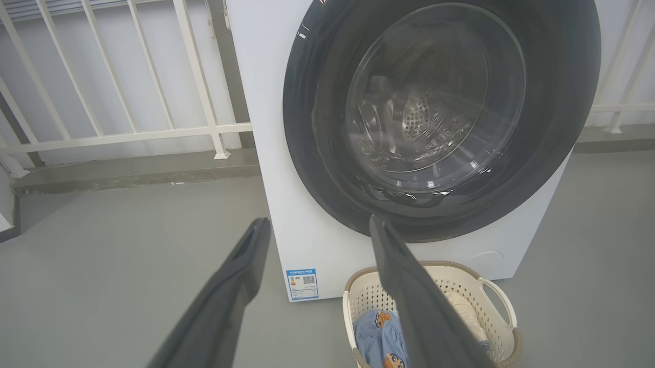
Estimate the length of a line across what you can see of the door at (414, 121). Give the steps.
True size ≈ 47.9 cm
Edges: (283, 121), (585, 121)
Size in pixels = 585 - 283 = 302 px
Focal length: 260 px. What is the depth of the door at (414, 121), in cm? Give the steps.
Distance = focal length × true size / size in pixels = 260 × 47.9 / 302 = 41.2 cm
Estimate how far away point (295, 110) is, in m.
0.369
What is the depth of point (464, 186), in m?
0.480
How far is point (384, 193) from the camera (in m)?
0.474
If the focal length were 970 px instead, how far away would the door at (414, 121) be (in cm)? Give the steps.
Distance = focal length × true size / size in pixels = 970 × 47.9 / 302 = 153.9 cm
